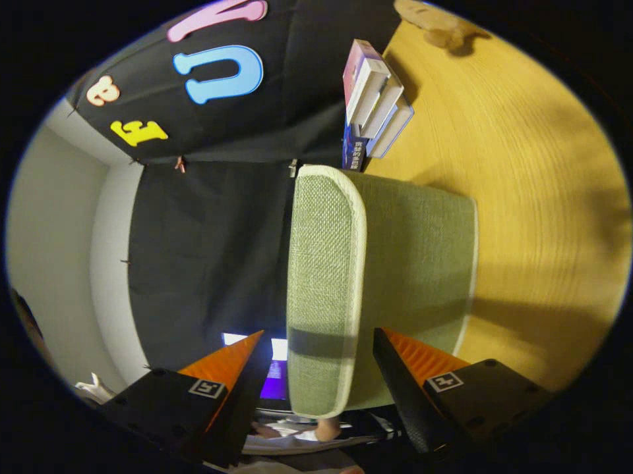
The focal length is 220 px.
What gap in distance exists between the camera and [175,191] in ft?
3.54

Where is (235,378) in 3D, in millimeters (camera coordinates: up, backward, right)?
(-73, -72, -37)

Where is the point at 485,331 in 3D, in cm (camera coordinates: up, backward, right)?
(-10.7, -14.6, 16.9)

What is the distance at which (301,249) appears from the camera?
0.13m

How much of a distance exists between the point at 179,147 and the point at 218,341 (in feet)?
4.30

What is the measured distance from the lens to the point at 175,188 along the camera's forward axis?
42.43 inches

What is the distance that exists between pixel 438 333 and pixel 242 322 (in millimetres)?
1163

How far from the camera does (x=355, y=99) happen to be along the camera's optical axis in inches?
11.61

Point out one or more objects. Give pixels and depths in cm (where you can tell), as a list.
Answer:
- lit screen (278,356)
- storage box (411,263): 15.5 cm
- wooden desk (529,197)

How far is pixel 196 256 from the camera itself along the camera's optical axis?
1089mm

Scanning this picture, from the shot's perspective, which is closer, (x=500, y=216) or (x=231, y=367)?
(x=231, y=367)

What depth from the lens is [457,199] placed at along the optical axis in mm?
172

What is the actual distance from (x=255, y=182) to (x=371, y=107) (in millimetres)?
866

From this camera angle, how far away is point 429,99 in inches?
9.25

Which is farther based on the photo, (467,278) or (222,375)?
(467,278)

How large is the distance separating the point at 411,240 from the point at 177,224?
129.6 cm

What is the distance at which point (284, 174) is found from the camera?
1048 millimetres

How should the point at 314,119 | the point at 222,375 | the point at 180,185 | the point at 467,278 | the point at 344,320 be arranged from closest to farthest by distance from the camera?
the point at 222,375 < the point at 344,320 < the point at 467,278 < the point at 314,119 < the point at 180,185
